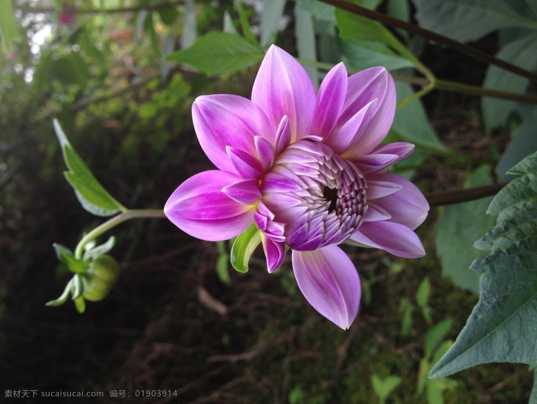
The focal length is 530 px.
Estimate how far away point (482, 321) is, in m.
0.159
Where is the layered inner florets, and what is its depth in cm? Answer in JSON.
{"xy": [311, 197], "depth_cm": 17.8}
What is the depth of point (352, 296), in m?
0.181
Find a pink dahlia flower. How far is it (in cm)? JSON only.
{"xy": [304, 176], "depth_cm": 17.7}
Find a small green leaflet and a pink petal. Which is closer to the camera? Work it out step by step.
Small green leaflet: pixel (219, 53), depth ~ 27.3 cm
Pink petal: pixel (285, 91), depth ~ 17.8 cm
Comparison: 17.8 < 27.3
Closer to the camera: pink petal
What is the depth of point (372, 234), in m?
0.183
